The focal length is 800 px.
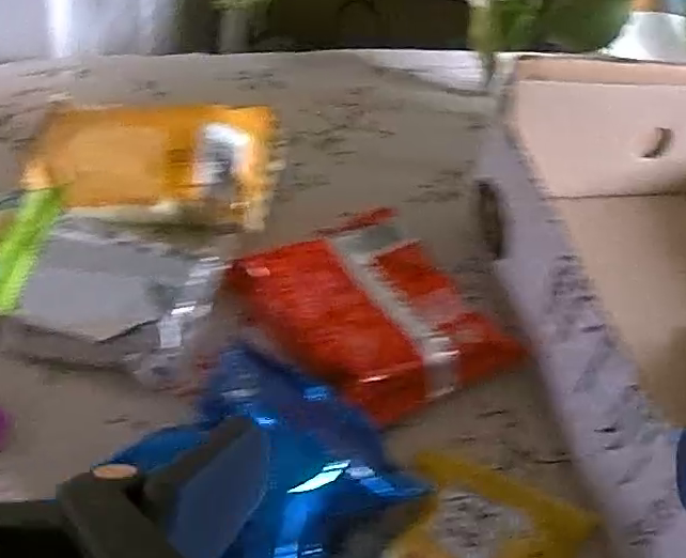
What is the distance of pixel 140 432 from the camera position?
0.930ft

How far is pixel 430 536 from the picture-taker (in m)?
0.25

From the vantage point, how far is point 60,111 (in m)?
0.36

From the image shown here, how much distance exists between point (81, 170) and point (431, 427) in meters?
0.18

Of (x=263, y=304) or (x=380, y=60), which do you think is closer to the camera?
(x=263, y=304)

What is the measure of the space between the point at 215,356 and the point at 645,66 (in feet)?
0.75

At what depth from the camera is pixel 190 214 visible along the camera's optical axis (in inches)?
13.50

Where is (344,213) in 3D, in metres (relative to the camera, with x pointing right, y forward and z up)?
(0.001, 0.383, 0.031)

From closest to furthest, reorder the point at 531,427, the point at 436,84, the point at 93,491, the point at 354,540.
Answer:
the point at 93,491 < the point at 354,540 < the point at 531,427 < the point at 436,84

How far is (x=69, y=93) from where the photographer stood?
42.4cm

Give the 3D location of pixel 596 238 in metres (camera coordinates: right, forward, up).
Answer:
(0.122, 0.370, 0.019)

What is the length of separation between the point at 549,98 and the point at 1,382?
10.08 inches

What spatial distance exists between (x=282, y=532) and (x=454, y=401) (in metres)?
0.12

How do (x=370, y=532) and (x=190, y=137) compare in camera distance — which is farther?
(x=190, y=137)

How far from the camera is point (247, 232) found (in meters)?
0.33

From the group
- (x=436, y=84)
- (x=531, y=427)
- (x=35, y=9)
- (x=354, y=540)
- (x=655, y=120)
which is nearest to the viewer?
(x=354, y=540)

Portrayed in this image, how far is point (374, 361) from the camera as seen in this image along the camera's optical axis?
0.932 ft

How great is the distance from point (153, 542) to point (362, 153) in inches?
13.51

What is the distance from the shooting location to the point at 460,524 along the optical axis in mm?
259

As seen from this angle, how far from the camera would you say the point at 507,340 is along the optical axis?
0.31 meters

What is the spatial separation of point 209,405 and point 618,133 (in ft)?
0.76

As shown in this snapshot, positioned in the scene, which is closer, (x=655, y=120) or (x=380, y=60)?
(x=655, y=120)

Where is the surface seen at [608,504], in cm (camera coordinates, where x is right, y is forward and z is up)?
(9.3, 26.6, -8.2)
